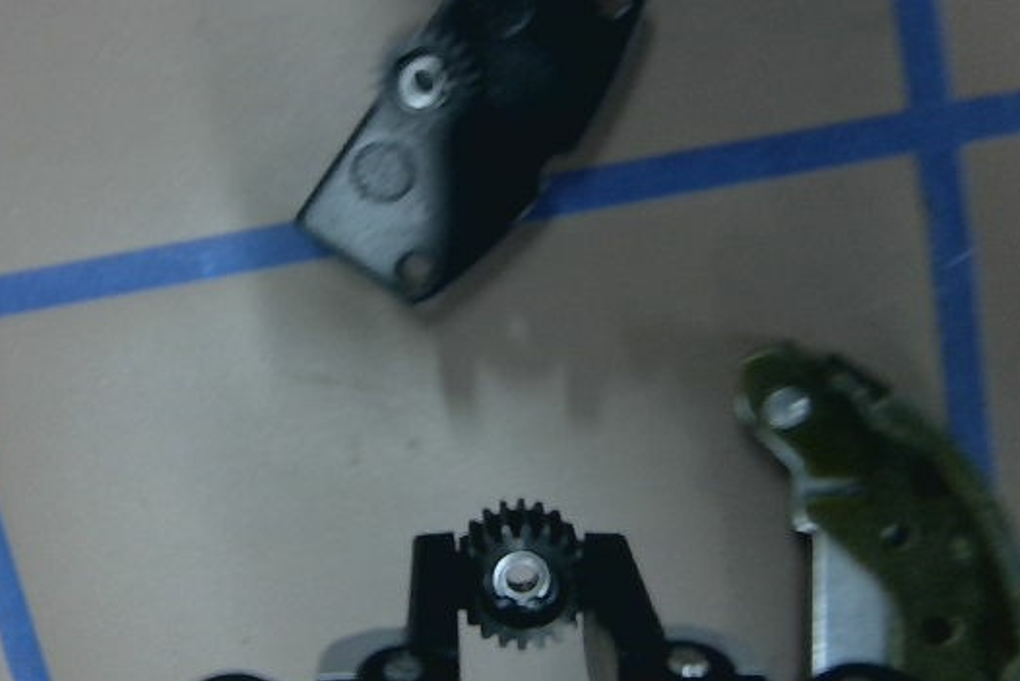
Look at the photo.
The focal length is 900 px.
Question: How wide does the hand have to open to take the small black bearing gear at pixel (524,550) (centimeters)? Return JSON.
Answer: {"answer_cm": 1.6}

